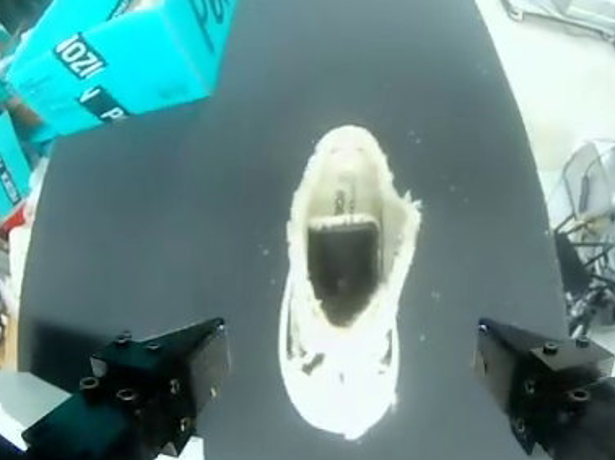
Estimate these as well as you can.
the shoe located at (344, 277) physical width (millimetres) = 73
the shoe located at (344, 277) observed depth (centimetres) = 24.5
